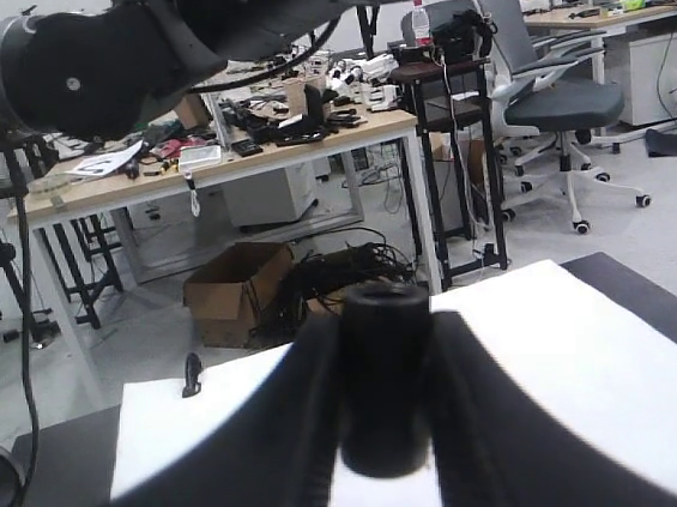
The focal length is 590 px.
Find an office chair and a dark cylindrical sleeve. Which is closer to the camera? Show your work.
Office chair: pixel (564, 112), depth ≈ 252.7 cm
Dark cylindrical sleeve: pixel (384, 411), depth ≈ 10.6 cm
Compare the depths: 10.6 < 252.7
Answer: dark cylindrical sleeve
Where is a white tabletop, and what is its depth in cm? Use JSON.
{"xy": [622, 350], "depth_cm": 64.0}
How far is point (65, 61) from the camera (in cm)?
25.7
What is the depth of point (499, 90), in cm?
253.0
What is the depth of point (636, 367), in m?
0.609
